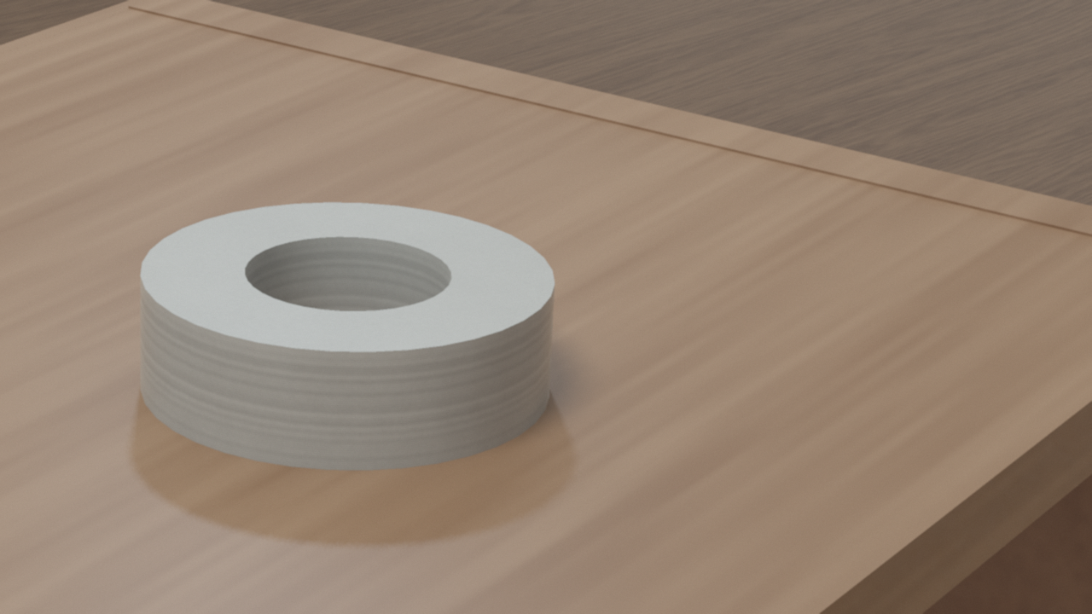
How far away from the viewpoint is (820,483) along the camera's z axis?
1.667ft

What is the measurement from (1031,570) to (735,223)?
0.298 ft

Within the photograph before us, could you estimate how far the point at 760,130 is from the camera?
66.0cm

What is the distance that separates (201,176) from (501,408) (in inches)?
5.07

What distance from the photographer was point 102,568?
471mm

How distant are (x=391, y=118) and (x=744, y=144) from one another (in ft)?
0.224

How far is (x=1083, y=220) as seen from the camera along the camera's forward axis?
0.620 m

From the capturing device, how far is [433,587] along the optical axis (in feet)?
1.542

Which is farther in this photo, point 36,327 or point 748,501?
point 36,327

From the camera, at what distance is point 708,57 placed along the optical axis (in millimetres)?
3970

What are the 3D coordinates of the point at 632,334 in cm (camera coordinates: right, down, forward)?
(1.4, 0.5, 56.0)

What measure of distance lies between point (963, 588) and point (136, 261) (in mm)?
175

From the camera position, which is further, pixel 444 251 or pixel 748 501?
pixel 444 251

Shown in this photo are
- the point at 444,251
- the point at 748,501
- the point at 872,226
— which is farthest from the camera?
the point at 872,226

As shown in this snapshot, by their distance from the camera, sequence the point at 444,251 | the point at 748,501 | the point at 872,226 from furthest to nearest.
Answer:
the point at 872,226, the point at 444,251, the point at 748,501

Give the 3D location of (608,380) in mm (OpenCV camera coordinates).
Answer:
(10, 12, 541)

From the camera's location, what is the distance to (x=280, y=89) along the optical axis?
2.203 feet

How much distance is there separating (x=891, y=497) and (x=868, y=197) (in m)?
0.133

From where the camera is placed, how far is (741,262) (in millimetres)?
593

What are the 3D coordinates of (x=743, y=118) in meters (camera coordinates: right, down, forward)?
(0.218, -0.208, 3.764)

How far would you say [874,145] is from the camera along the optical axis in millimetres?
3699

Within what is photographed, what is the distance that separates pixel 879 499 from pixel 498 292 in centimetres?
6.7

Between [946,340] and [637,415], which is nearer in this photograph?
[637,415]
